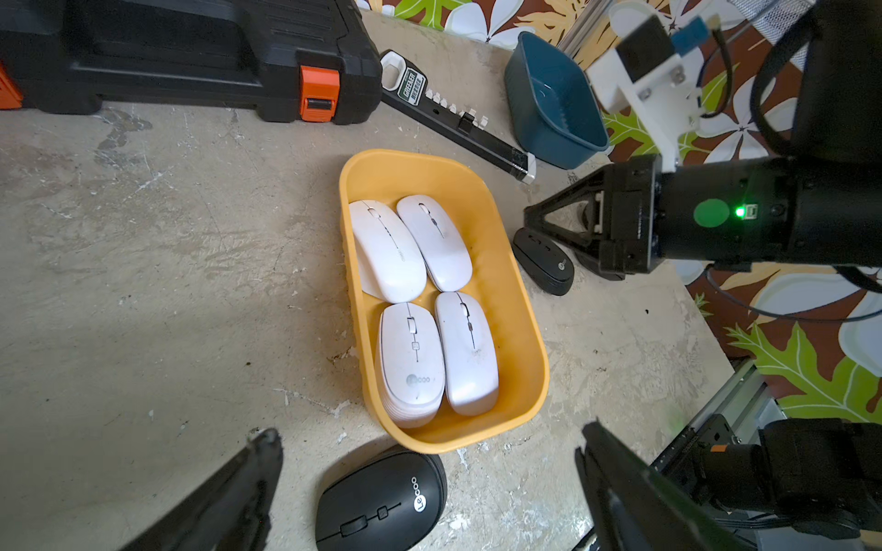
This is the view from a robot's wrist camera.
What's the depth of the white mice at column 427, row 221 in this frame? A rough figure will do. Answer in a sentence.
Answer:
From the viewpoint of this photo, the white mice at column 427, row 221 is 33cm away.
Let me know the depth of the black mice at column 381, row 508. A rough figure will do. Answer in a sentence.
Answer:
Looking through the camera, the black mice at column 381, row 508 is about 21cm away.
